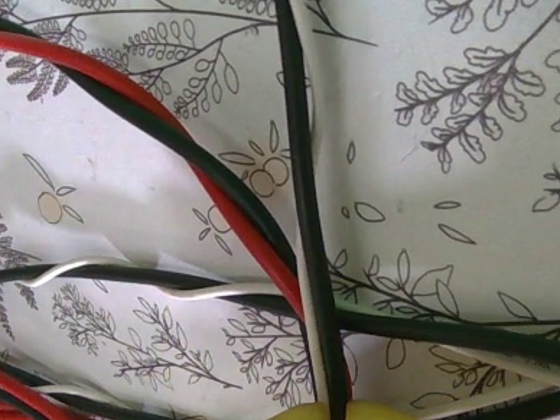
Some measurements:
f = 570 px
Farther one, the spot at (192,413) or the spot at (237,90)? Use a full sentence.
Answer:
As for the spot at (192,413) and the spot at (237,90), the farther away is the spot at (192,413).
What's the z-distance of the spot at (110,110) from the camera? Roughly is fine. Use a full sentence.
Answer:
The spot at (110,110) sits 5 inches from the camera.
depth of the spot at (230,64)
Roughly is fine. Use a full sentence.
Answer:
From where the picture was taken, the spot at (230,64) is about 4 inches away.
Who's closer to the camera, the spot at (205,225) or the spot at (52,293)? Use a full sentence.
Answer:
In the comparison between the spot at (205,225) and the spot at (52,293), the closer to the camera is the spot at (205,225).
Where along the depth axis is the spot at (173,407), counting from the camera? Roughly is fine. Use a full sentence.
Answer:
The range from the camera to the spot at (173,407) is 5 inches.
